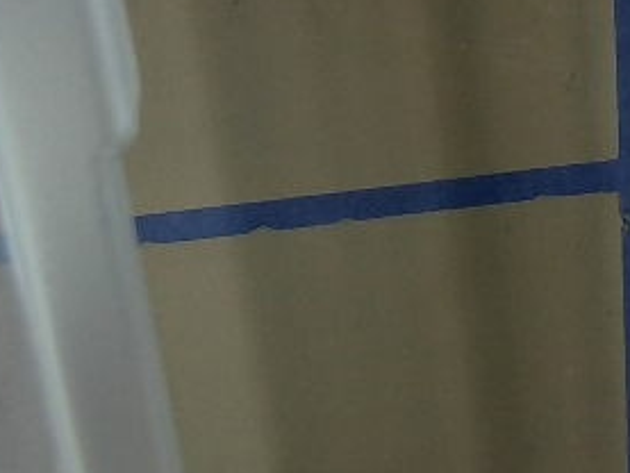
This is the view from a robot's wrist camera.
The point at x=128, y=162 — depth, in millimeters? Its depth is about 317 mm.
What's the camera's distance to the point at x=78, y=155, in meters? Around 0.316 m.
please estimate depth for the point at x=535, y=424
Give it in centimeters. It's about 35.3 cm away.
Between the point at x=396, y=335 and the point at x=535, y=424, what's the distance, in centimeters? Somewhere around 5.7 cm.
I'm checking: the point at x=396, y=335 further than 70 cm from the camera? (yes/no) no
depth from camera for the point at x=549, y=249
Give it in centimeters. Close to 33.1 cm.
